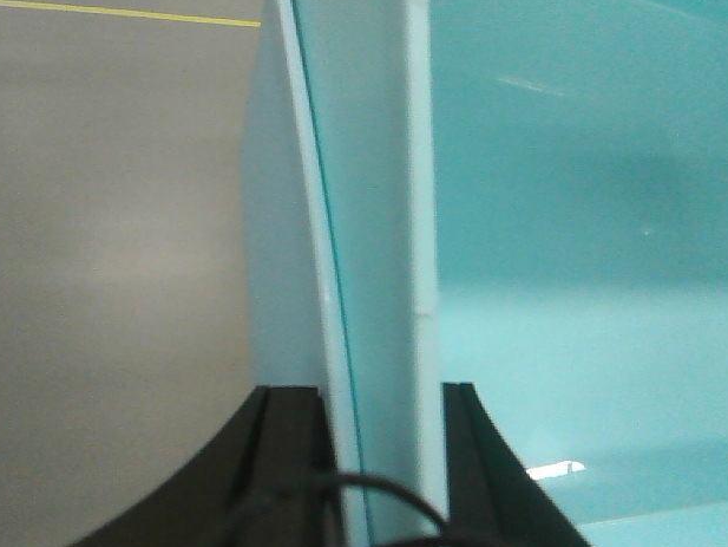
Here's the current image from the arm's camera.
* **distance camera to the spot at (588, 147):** 0.25 m
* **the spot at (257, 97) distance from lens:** 0.20 m
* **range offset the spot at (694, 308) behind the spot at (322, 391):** 0.14 m
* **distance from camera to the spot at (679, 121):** 0.27 m
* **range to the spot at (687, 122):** 0.27 m
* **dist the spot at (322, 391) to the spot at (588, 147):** 0.18 m
